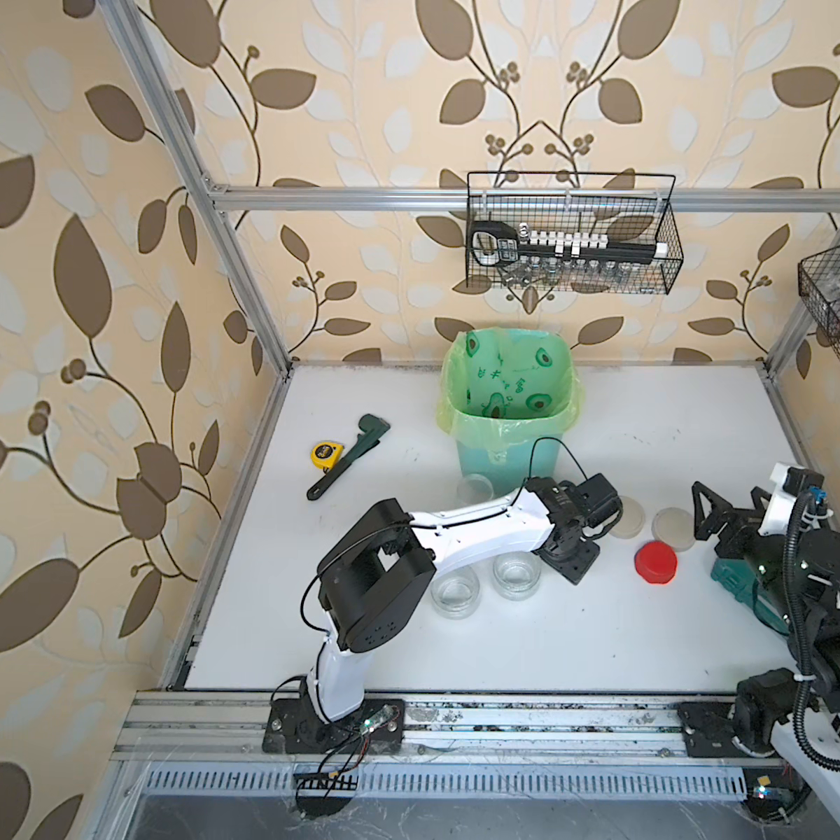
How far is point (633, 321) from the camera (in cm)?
116.2
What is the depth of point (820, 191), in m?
0.930
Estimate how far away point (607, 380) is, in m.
1.226
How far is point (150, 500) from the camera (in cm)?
82.4
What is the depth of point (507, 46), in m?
0.767
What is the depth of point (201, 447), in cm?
95.7
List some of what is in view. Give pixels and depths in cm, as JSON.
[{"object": "red jar lid", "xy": [656, 561], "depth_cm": 90.0}, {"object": "yellow tape measure", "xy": [324, 454], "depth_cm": 103.6}, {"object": "black socket set rail", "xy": [501, 242], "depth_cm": 84.0}]
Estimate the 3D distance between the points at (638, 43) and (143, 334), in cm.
86.7
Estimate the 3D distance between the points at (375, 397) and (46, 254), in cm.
65.9
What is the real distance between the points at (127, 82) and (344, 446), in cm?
68.1
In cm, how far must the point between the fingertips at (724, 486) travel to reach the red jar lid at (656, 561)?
23.8
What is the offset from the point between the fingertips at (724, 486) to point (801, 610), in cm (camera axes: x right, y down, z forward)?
0.8, 10.9, -16.9
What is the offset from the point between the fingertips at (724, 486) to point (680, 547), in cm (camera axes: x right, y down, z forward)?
0.7, 13.5, 19.2
